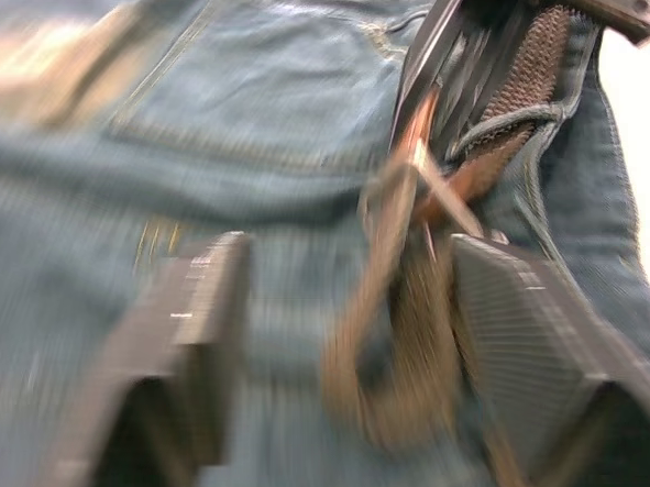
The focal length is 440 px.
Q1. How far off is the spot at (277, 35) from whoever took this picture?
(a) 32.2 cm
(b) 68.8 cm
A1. a

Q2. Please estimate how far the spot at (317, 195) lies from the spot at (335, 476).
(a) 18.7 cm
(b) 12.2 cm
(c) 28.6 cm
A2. b

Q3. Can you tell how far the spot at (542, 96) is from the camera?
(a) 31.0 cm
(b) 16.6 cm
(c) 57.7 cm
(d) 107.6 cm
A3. b

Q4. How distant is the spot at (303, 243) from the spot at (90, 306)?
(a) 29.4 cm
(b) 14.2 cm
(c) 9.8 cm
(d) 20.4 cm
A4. c

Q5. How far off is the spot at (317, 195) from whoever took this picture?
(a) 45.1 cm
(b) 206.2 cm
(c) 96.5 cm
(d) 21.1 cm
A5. d

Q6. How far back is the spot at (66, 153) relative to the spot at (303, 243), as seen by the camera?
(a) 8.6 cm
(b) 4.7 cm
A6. b

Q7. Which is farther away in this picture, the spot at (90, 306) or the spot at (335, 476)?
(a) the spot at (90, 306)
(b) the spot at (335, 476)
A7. a

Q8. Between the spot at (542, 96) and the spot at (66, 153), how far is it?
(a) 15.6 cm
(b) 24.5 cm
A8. b

